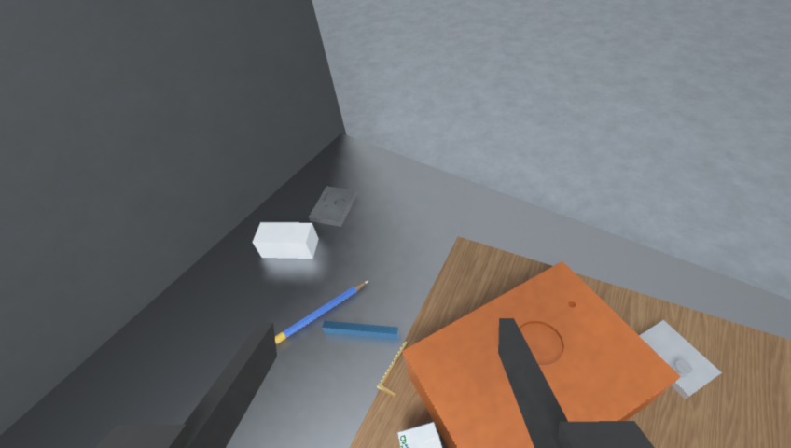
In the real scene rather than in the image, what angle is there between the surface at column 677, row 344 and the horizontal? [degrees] 0 deg
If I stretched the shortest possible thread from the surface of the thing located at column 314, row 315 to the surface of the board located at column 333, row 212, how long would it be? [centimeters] 12.1 cm
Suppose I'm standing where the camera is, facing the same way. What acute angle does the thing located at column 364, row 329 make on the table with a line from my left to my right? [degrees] 9 deg
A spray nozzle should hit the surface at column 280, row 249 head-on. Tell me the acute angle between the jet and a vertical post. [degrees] 90 deg
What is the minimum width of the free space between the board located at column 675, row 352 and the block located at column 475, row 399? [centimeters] 3.0 cm
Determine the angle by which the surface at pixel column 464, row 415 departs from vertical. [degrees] 90 deg
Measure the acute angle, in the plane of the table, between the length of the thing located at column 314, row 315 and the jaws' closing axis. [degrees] 35 deg
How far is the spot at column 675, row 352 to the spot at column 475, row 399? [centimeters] 25.2 cm
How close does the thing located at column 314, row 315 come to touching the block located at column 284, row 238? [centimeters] 8.7 cm
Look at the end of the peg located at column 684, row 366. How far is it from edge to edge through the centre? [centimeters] 1.6 cm
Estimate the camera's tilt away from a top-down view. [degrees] 41 deg
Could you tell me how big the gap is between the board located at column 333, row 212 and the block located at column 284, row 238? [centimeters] 3.2 cm
